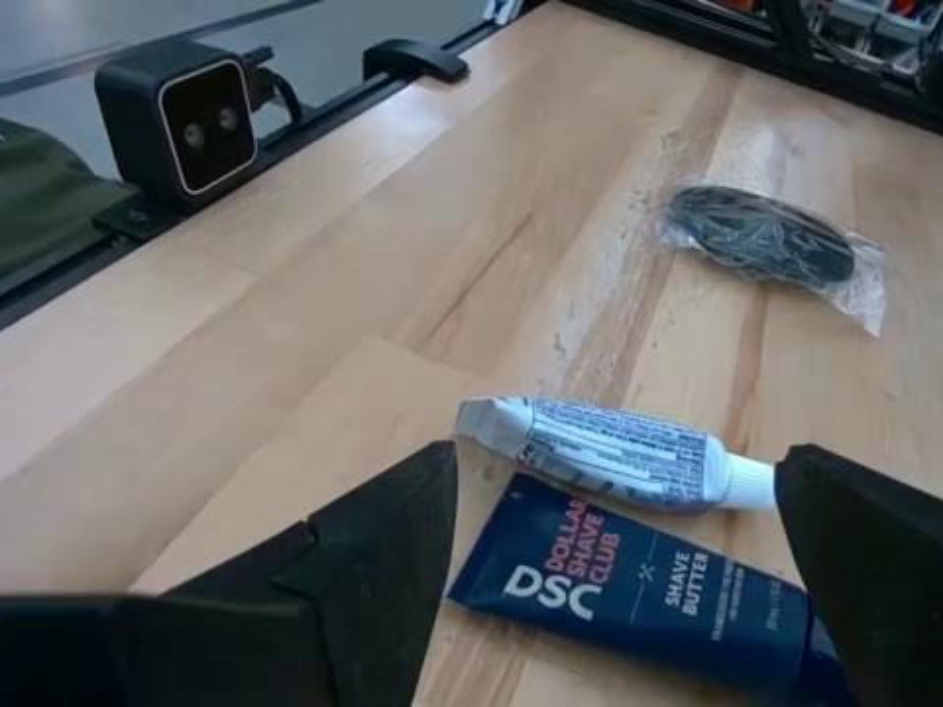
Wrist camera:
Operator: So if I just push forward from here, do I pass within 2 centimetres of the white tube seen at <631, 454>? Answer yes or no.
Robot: No.
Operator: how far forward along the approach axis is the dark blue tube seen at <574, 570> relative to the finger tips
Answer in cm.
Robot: 3.5 centimetres.
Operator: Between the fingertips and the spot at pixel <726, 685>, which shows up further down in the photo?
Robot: The spot at pixel <726, 685>.
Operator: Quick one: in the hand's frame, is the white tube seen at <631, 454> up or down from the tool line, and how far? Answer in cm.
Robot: Down 3.3 centimetres.
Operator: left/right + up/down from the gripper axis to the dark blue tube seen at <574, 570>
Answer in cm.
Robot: Left 0.5 centimetres and down 4.9 centimetres.
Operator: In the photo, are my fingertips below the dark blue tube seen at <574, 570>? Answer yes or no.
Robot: No.
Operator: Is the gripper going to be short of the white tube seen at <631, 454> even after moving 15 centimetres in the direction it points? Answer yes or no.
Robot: No.
